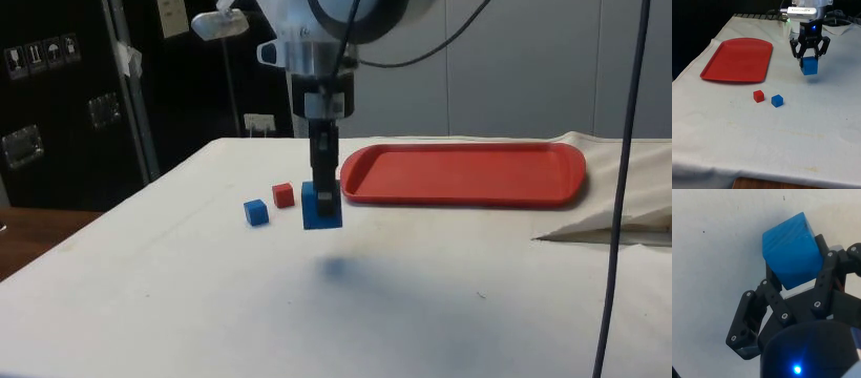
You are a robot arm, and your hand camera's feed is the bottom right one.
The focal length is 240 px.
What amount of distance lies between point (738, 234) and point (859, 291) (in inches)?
7.94

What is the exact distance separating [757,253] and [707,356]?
10.44 inches

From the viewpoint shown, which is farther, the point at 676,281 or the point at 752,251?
the point at 676,281

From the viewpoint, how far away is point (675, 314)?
0.420m

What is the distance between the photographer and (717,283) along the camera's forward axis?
14.78 inches

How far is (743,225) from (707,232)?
5.1 cm

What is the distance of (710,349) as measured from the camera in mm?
474

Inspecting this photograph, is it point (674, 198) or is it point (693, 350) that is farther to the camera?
point (693, 350)

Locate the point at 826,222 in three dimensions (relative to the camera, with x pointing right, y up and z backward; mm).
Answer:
(76, 77, -309)

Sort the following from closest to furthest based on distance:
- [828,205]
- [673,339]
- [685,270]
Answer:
[828,205] < [685,270] < [673,339]

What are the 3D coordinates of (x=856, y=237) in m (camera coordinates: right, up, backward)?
(0.117, 0.060, -0.318)

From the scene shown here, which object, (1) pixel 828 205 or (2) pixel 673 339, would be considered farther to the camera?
(2) pixel 673 339

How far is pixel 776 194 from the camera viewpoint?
291 mm

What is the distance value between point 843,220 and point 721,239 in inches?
6.33

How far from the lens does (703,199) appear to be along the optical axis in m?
0.298

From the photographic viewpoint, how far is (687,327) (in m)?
0.438

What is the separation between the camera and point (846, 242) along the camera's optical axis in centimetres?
32.3

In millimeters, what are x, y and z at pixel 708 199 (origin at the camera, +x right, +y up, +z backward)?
(-72, 104, -297)

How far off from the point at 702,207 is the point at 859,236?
0.670 ft

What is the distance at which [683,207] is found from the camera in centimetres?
30.5

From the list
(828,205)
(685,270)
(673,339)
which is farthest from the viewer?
(673,339)

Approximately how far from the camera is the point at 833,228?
0.312m
